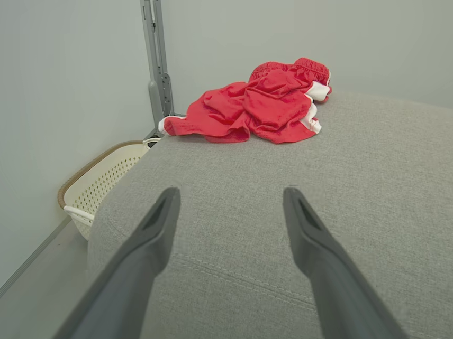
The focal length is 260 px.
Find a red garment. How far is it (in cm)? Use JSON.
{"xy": [264, 107], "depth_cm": 37.8}
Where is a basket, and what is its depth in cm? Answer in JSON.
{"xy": [83, 191], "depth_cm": 62.4}
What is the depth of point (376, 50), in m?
0.72
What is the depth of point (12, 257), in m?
0.49
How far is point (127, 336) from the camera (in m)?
0.06
